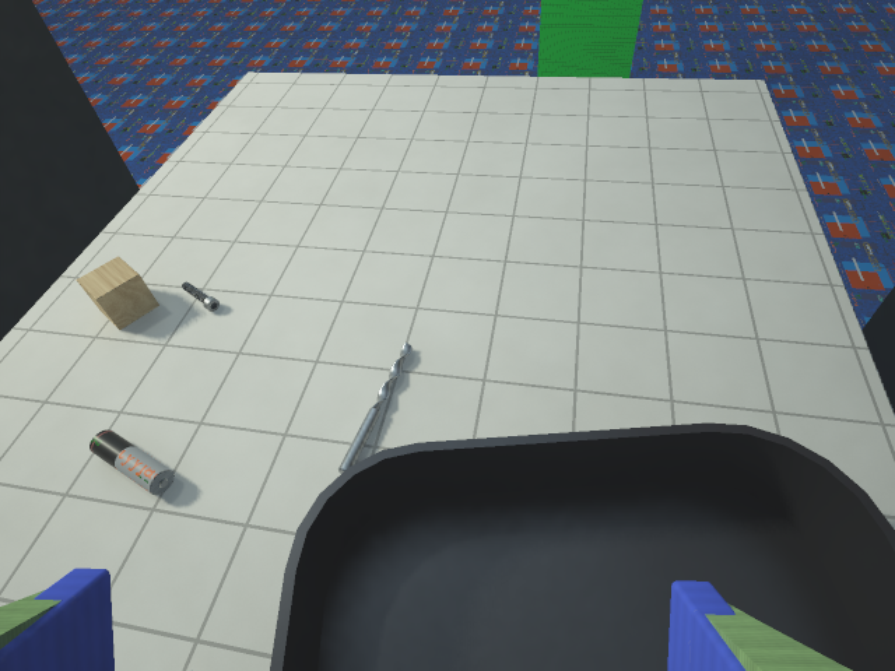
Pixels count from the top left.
I'd like to know the vertical offset, gripper frame, from my fingers' line to the bolt at (x=202, y=297).
Options: 4 centimeters up | 4 centimeters down
4 centimeters up

aim check on the drill bit at (x=374, y=413), tolerance 2 centimeters
Options: Yes | No
No

quick check: the bolt at (x=202, y=297) left or right of the tool tip
Options: left | right
left

How big is the gap between the gripper tips and the cube at (x=118, y=292)?
Options: 20 centimeters | 35 centimeters
35 centimeters

Give the straight-line distance between the battery at (x=132, y=462) and the tool tip.
Options: 26 centimeters | 11 centimeters | 17 centimeters
26 centimeters

How far is the bolt at (x=202, y=297) in front of your fingers, counting only the gripper's forward direction?
Options: 29 centimeters | 19 centimeters | 12 centimeters
29 centimeters

How far forward is point (x=515, y=632), measured from the fingertips along where the gripper points?
Options: 114 centimeters | 29 centimeters | 14 centimeters | 57 centimeters
14 centimeters

Relative to where the hand is now, is point (x=515, y=632) left or right?
Options: right | left
right

